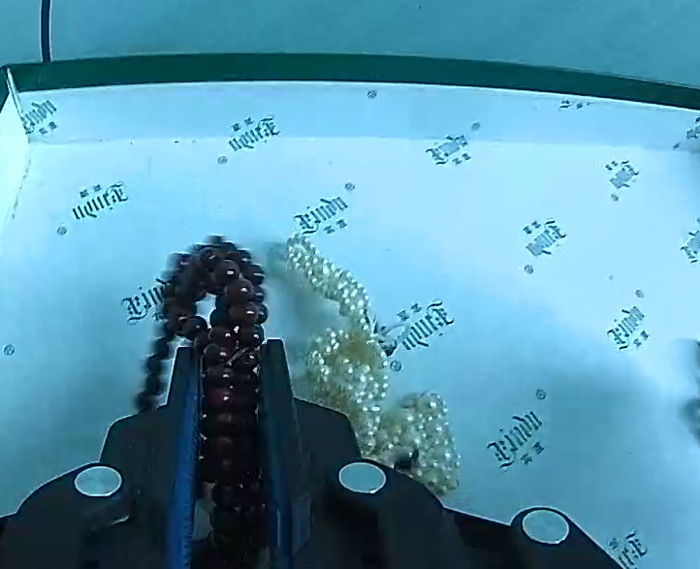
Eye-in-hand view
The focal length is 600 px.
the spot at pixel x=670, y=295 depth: 19.5 cm
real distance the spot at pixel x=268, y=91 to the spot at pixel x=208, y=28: 8.0 cm
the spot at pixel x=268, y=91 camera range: 19.0 cm
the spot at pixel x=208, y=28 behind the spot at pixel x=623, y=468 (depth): 8.6 cm
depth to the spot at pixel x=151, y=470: 7.7 cm
